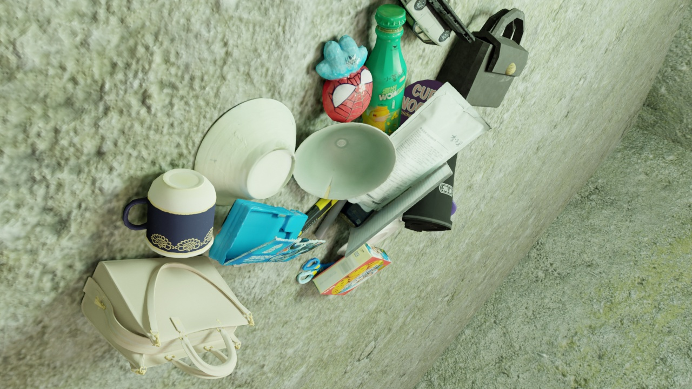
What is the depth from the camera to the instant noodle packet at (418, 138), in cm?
88.1
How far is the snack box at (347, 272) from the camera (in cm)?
109.8
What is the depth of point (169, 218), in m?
0.58
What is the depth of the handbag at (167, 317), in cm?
66.0
